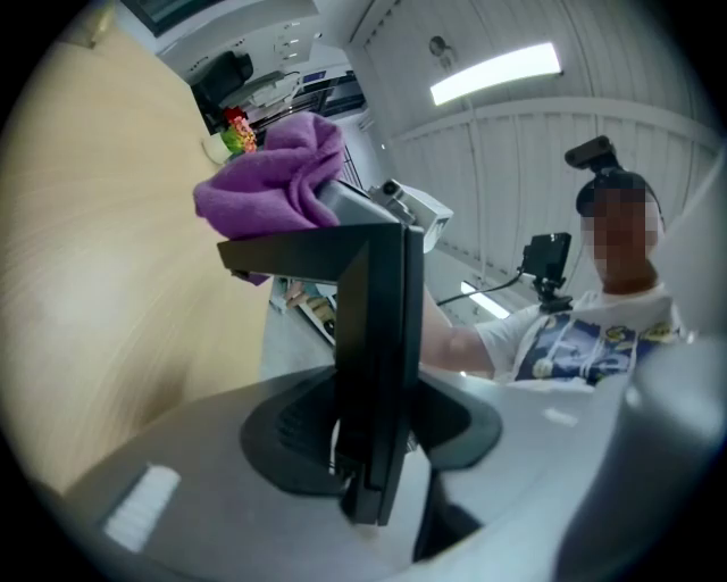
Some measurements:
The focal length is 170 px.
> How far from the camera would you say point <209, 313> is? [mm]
Around 238 mm.
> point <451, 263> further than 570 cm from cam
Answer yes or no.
No.
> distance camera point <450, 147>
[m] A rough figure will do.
Around 1.56 m.
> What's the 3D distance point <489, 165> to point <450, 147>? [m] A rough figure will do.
Around 0.55 m.
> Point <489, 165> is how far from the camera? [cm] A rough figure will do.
Around 130 cm.
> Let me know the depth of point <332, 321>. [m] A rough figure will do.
Around 3.05 m.
